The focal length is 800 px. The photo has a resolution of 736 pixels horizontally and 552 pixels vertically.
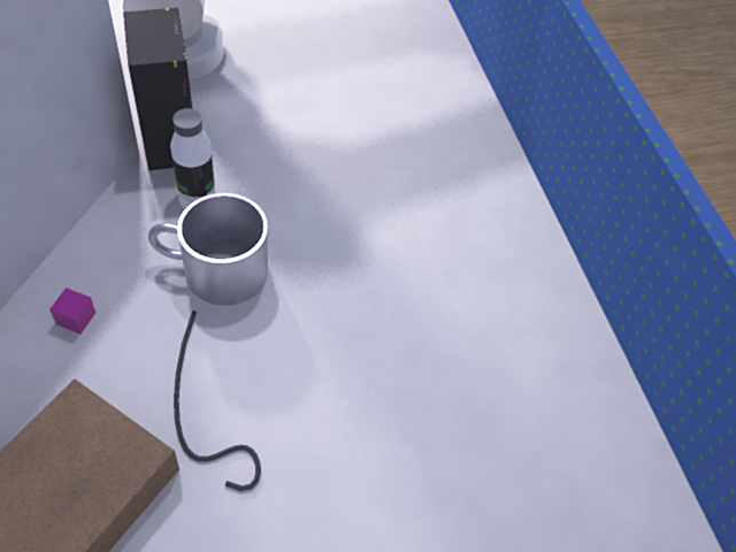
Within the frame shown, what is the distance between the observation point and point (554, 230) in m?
0.96

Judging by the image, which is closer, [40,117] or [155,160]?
[40,117]

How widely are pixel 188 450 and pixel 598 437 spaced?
405 mm

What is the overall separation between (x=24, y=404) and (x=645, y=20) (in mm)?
2455

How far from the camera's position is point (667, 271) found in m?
0.77

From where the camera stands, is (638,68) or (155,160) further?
(638,68)

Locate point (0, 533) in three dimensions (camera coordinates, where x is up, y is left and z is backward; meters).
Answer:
(-0.214, 0.305, -0.651)

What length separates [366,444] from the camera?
2.547 ft

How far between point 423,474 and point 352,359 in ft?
0.46

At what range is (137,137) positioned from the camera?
3.239ft

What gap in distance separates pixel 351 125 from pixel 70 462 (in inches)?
21.66

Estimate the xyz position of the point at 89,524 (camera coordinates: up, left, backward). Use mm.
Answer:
(-210, 235, -661)

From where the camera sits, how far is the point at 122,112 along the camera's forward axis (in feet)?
2.96

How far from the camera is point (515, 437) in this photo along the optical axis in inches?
31.32

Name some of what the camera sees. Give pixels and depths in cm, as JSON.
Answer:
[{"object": "cube", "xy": [73, 311], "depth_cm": 79.9}, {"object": "bottle", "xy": [191, 158], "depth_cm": 85.4}, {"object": "box", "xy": [156, 78], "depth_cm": 84.8}]

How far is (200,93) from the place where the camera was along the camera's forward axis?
41.06 inches

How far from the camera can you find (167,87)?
0.86 meters

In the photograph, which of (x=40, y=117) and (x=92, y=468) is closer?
(x=92, y=468)
